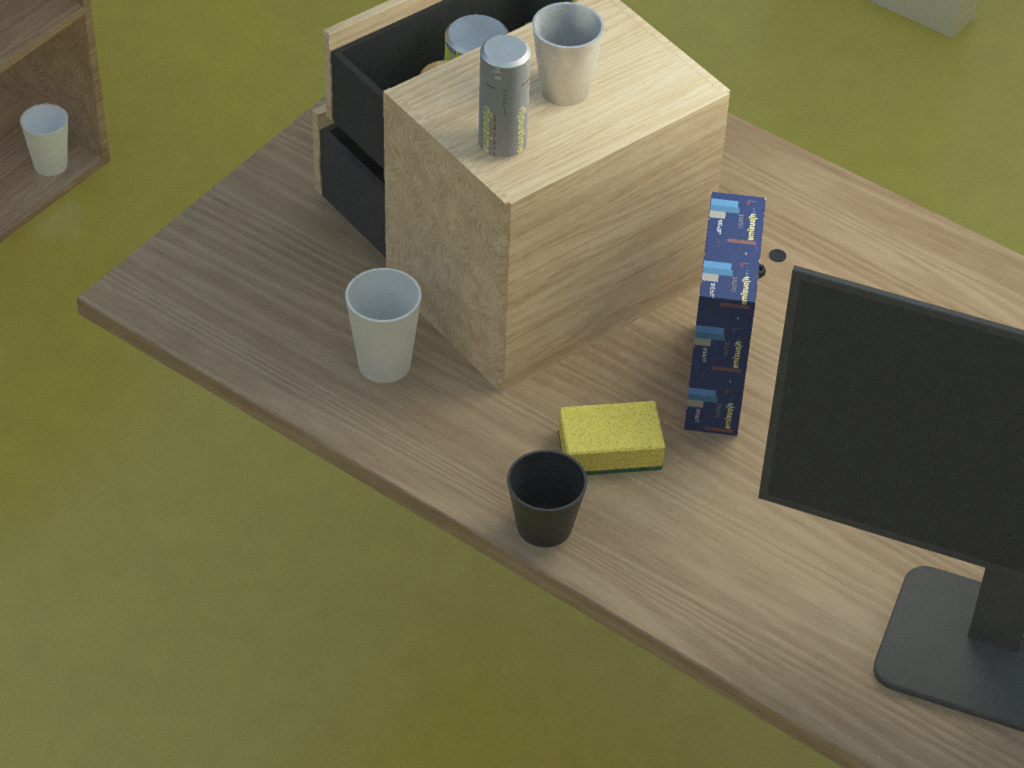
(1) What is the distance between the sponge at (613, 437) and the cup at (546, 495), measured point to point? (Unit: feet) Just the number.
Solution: 0.3
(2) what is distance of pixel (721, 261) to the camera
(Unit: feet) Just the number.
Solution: 9.0
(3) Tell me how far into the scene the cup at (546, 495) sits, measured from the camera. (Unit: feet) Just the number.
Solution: 9.1
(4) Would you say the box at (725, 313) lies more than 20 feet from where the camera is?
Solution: no
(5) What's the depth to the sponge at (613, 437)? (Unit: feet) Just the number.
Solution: 9.2
